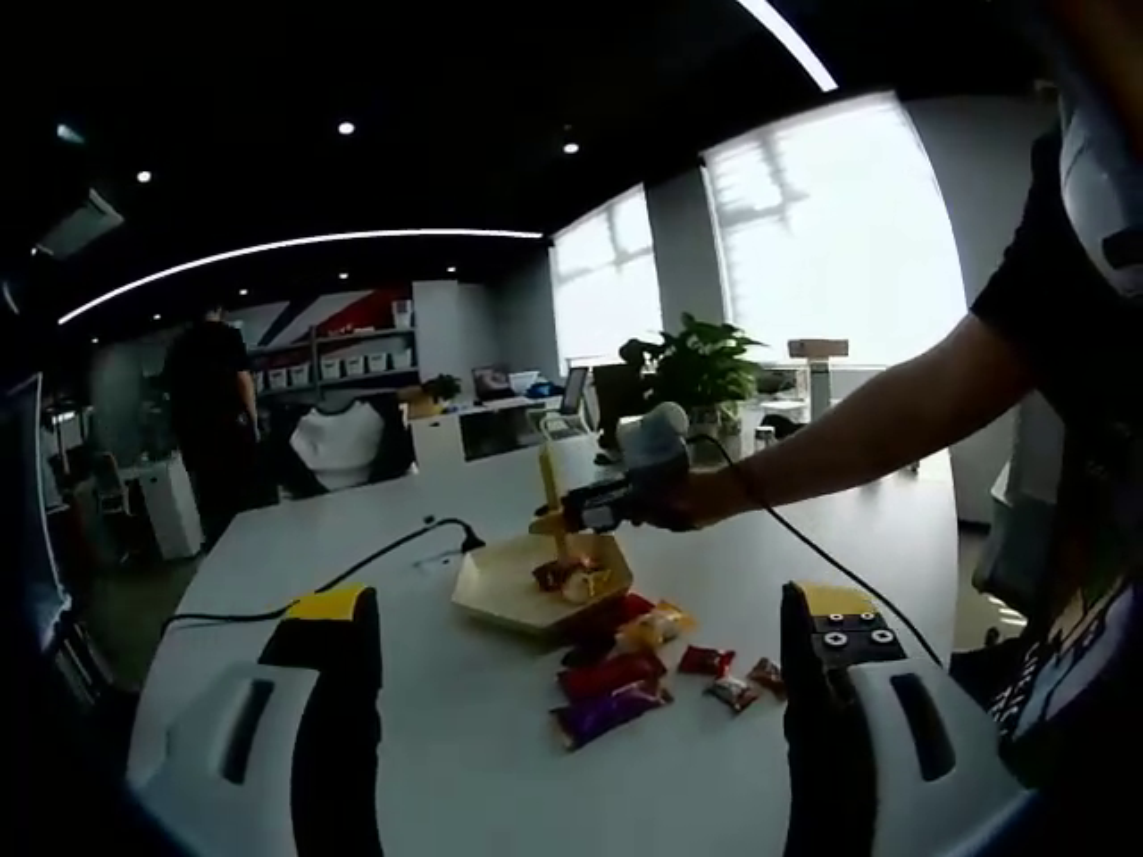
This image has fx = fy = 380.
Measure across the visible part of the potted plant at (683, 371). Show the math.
True size ≈ 38.3 cm
Opposite edges: (620, 355), (757, 391)
Size in the image = √((757 − 620)² + (391 − 355)²) = 142 px
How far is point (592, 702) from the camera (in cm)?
22.0
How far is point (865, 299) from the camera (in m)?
1.648
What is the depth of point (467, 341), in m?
4.968
